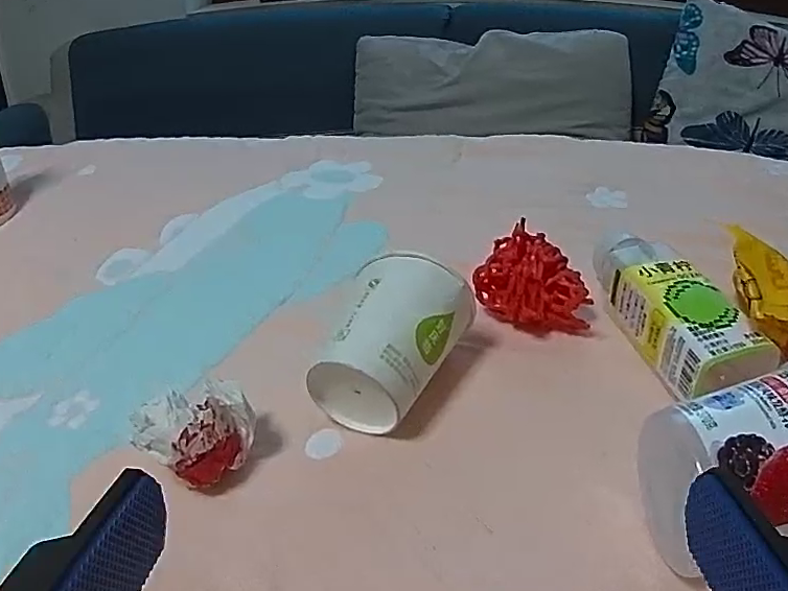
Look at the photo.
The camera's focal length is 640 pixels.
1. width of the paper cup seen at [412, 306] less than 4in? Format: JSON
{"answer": true}
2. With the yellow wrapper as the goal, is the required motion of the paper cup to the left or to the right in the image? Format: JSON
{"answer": "right"}
